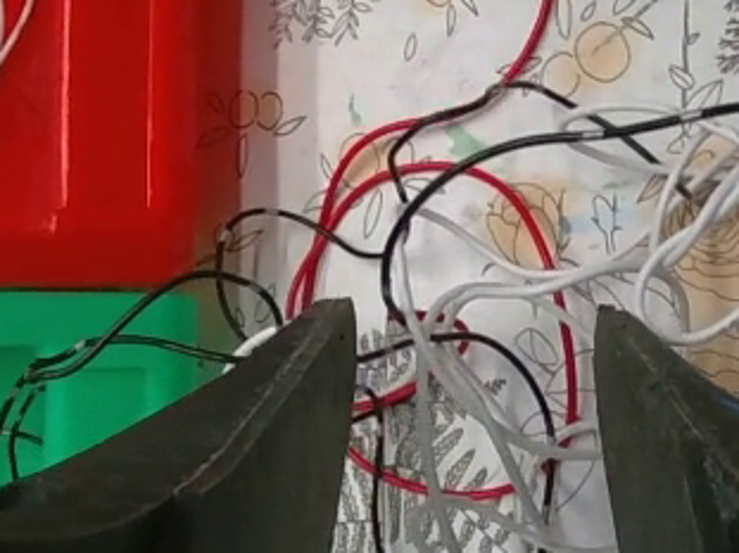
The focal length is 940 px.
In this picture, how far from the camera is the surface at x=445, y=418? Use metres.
Looks like 0.200 metres.
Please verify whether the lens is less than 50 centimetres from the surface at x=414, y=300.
yep
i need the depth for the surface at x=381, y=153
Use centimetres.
Roughly 21.0 centimetres from the viewpoint.
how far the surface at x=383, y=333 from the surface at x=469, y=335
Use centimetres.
Close to 2.2 centimetres.
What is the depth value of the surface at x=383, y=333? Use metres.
Approximately 0.209 metres.
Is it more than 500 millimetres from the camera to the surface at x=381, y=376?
nope
